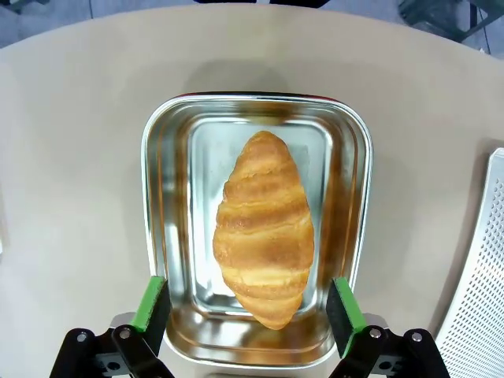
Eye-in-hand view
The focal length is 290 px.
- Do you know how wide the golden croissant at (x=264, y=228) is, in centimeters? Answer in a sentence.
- The golden croissant at (x=264, y=228) measures 6.2 cm across.
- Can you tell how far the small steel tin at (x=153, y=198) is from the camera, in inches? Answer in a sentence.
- The small steel tin at (x=153, y=198) is at a depth of 6.6 in.
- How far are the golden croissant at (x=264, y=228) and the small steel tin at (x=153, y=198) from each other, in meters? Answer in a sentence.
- The 3D distance between the golden croissant at (x=264, y=228) and the small steel tin at (x=153, y=198) comes to 0.069 m.
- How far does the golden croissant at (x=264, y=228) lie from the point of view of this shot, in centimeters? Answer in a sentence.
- The golden croissant at (x=264, y=228) has a depth from the camera of 16.7 cm.
